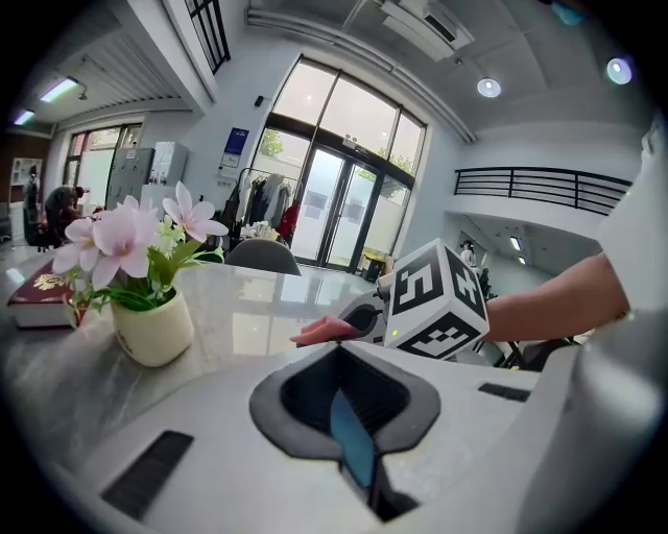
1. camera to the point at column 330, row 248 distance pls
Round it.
3.3 meters
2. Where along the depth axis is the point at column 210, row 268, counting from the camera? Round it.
0.4 meters
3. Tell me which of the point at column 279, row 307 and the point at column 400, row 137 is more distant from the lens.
the point at column 400, row 137
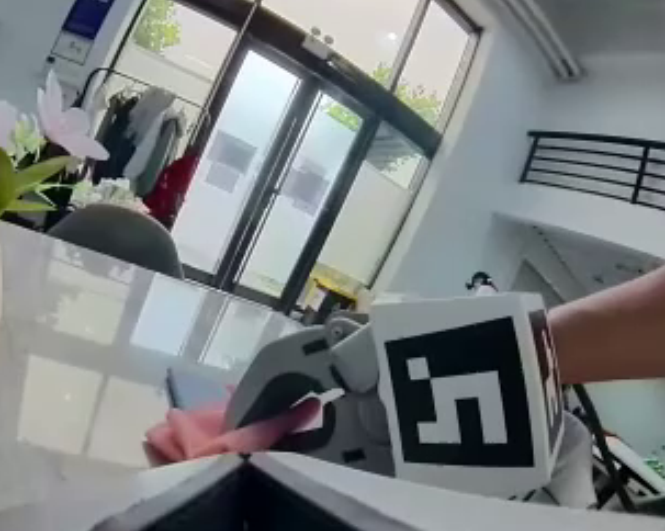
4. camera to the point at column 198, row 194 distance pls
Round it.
3.0 meters
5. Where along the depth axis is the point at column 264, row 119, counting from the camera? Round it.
3.1 meters
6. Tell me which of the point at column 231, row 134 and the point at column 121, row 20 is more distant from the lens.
the point at column 231, row 134
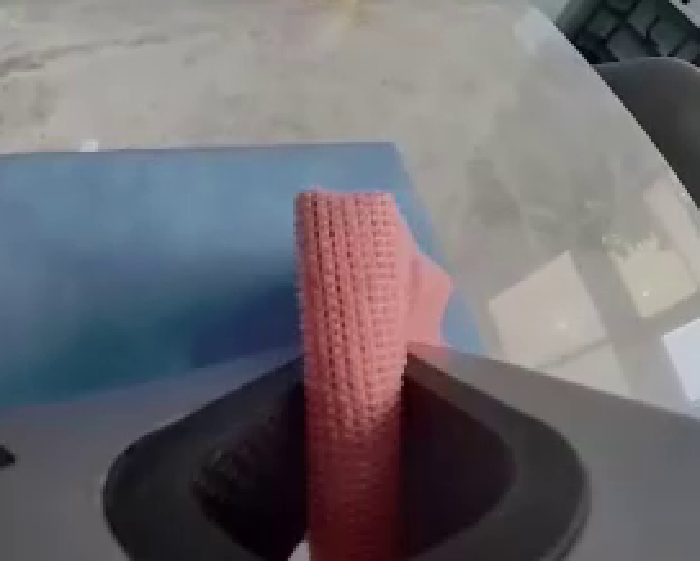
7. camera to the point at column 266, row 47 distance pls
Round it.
0.2 meters
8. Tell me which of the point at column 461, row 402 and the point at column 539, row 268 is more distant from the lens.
the point at column 539, row 268
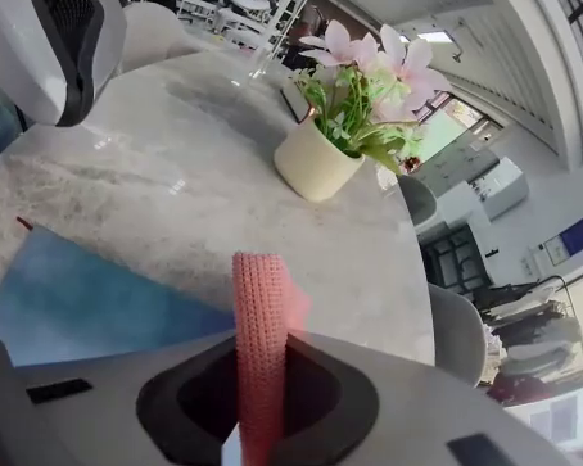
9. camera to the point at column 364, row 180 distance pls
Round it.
0.4 meters
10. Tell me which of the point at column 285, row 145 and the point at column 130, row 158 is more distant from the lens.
the point at column 285, row 145
